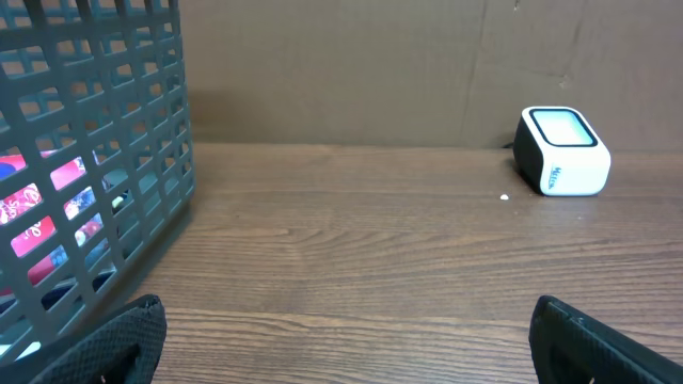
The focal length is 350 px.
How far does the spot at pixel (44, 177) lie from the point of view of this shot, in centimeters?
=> 19.9 cm
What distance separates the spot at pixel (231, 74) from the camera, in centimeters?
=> 58.2 cm
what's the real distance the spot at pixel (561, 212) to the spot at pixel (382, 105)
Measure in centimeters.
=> 31.4 cm
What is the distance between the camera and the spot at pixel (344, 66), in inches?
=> 22.2 in
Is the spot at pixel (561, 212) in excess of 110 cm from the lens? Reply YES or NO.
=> NO
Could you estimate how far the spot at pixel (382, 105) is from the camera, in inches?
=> 23.2 in
